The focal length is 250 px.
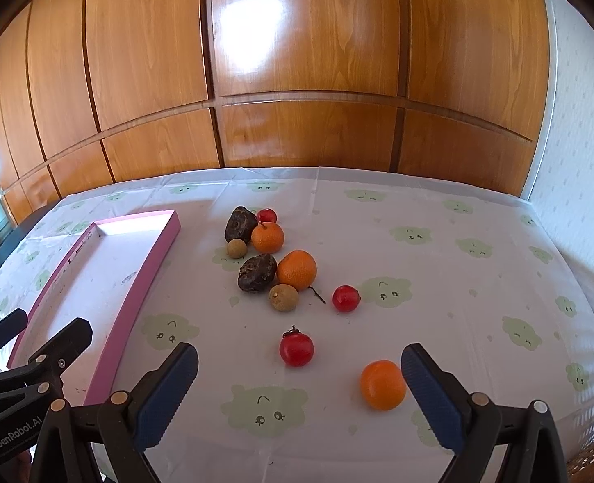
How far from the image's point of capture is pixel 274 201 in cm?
41.1

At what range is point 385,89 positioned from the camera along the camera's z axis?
1.365 feet

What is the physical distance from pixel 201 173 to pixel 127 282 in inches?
13.05

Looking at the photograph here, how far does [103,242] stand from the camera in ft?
1.12

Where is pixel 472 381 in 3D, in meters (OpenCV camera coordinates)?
(0.164, 0.123, 0.164)

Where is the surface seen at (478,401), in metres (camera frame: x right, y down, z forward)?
(0.059, 0.049, 0.052)

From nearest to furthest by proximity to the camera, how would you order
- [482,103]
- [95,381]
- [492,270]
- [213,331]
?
[95,381] → [213,331] → [492,270] → [482,103]

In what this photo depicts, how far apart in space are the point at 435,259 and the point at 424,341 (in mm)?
131

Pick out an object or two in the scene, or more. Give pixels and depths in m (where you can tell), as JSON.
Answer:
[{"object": "white wall", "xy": [583, 128]}, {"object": "shallow pink-rimmed tray", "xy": [157, 255], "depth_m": 0.286}, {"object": "lone orange", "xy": [383, 385], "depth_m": 0.151}]

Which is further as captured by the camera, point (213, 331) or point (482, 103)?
point (482, 103)

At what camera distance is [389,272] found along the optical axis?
0.28m

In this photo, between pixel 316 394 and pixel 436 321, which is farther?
pixel 436 321

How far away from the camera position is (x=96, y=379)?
0.14 metres

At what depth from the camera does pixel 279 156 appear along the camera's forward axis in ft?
1.77

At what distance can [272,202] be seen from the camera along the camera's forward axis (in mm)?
409

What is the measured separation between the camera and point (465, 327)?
213 mm

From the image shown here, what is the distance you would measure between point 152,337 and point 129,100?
58.8 cm

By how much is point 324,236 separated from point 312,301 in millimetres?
110
